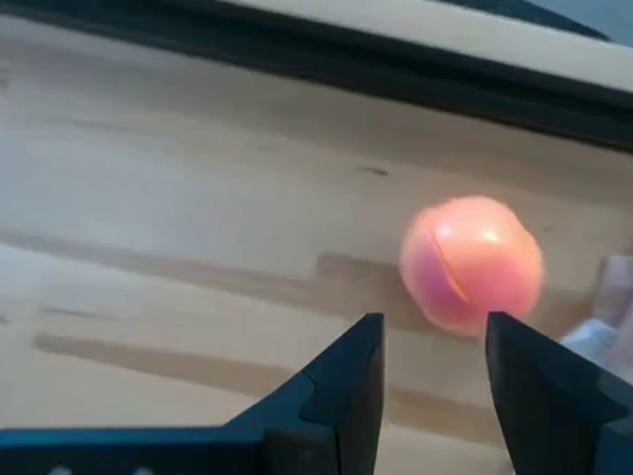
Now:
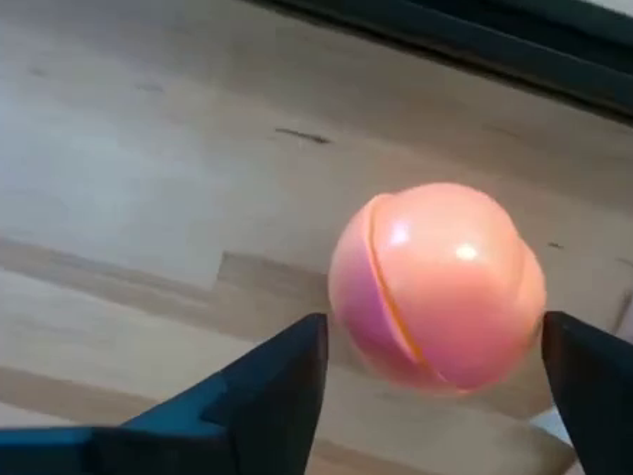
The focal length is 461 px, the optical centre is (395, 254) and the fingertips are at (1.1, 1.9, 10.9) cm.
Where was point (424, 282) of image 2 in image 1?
[470, 265]
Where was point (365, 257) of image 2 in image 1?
[431, 251]
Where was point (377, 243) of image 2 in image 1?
[438, 242]
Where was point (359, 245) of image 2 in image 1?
[425, 244]
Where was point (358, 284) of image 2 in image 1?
[426, 269]
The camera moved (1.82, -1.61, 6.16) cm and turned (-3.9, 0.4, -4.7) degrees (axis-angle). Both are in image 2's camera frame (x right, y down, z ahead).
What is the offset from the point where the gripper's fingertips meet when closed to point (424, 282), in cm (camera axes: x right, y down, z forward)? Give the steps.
In image 1: (470, 265)
Lens distortion: small
Without the rotation = (470, 265) rotated by (3.9, -0.4, 4.7) degrees = (467, 240)
Disparity in x = 467 − 424 = 43 px
Pixels from centre = 467 − 395 = 72 px
Depth = (focal length × move right − pixels from centre × move ahead) ÷ disparity = (461 × 1.82 − 72 × 6.16) ÷ 43 = (839.02 − 443.52) ÷ 43 = 395.5 ÷ 43 = 9.2 cm
Right of the camera = (x − centre x) × depth ÷ focal length = (424 − 395) × 9.2 ÷ 461 = 0.6 cm
Down from the camera = (y − centre y) × depth ÷ focal length = (282 − 254) × 9.2 ÷ 461 = 0.6 cm
Offset = (right, down, depth) − fingertips = (0.6, 0.6, 9.2) − (1.1, 1.9, 10.9) = (-0.5, -1.3, -1.7) cm
Between the fingers? no
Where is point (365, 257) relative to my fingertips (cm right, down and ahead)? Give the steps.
In image 1: (431, 251)
Lens distortion: small
Without the rotation = (431, 251) rotated by (3.9, -0.4, 4.7) degrees = (429, 222)
Disparity in x = 429 − 365 = 64 px
Pixels from centre = 429 − 395 = 34 px
Depth = (focal length × move right − pixels from centre × move ahead) ÷ disparity = (461 × 1.82 − 34 × 6.16) ÷ 64 = (839.02 − 209.44) ÷ 64 = 629.58 ÷ 64 = 9.8 cm
Right of the camera = (x − centre x) × depth ÷ focal length = (365 − 395) × 9.8 ÷ 461 = -0.6 cm
Down from the camera = (y − centre y) × depth ÷ focal length = (257 − 254) × 9.8 ÷ 461 = 0.1 cm
Offset = (right, down, depth) − fingertips = (-0.6, 0.1, 9.8) − (1.1, 1.9, 10.9) = (-1.7, -1.8, -1.1) cm
Between the fingers? no
